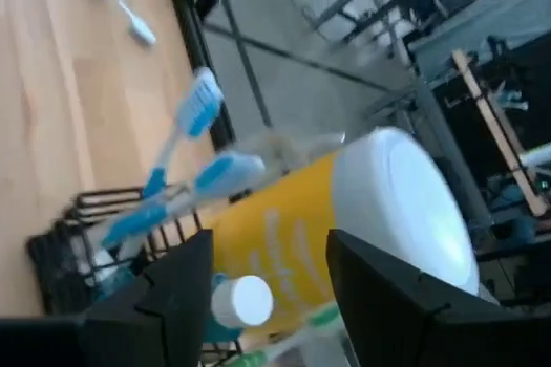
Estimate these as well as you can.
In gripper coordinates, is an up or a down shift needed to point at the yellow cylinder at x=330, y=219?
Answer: Go down.
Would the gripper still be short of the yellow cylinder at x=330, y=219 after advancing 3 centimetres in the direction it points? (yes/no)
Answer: yes
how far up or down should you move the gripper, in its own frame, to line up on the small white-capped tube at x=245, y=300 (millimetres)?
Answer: It's 46 millimetres down.
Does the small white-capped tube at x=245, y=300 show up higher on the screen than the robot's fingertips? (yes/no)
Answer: No.
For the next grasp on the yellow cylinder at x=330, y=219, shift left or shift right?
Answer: From what I can see, right.
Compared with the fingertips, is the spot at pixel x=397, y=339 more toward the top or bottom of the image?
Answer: The spot at pixel x=397, y=339 is closer to the bottom edge than the fingertips.
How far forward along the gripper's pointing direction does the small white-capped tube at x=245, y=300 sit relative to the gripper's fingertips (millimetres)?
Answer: 28 millimetres from the fingertips.
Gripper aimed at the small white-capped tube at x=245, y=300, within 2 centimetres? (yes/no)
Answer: no
